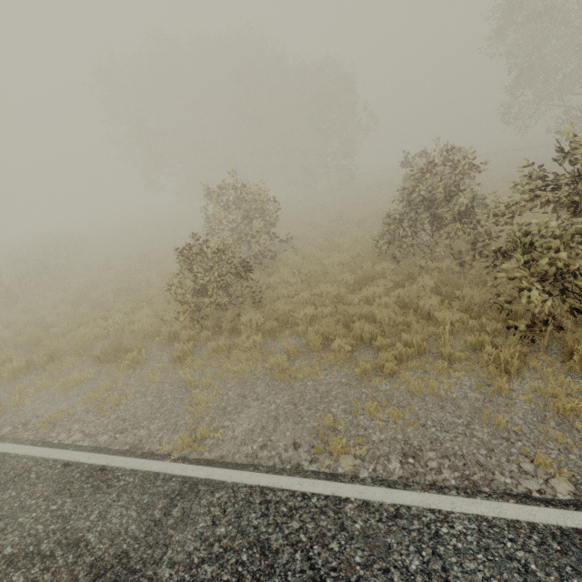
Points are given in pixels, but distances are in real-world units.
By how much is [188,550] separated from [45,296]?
13556 mm

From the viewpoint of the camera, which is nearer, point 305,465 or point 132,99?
point 305,465

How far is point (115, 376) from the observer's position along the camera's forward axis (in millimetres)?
6562

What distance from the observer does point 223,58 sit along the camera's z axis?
28.6m

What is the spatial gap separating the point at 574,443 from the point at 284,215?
2048cm

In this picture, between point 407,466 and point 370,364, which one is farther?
point 370,364

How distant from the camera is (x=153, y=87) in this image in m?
29.2

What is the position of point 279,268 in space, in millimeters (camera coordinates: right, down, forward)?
(-433, -848, 11078)

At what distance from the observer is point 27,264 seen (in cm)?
1570

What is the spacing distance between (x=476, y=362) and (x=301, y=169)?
27.6m

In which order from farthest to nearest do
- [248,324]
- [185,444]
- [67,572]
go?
[248,324] → [185,444] → [67,572]

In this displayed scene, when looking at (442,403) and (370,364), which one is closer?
(442,403)

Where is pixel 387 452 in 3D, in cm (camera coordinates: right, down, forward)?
(131, 218, 392)

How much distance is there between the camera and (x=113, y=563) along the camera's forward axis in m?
3.08

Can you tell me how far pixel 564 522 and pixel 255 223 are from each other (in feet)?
32.6

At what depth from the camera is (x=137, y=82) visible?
100.0 feet

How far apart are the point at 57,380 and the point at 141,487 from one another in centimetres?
457

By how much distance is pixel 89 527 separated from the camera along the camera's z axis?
347 centimetres

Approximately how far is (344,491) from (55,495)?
3.90 metres

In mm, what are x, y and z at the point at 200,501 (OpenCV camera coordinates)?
(-1109, 2580, 3566)

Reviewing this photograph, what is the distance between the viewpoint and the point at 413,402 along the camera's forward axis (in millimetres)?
4617

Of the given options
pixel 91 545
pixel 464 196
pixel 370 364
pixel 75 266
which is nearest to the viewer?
pixel 91 545
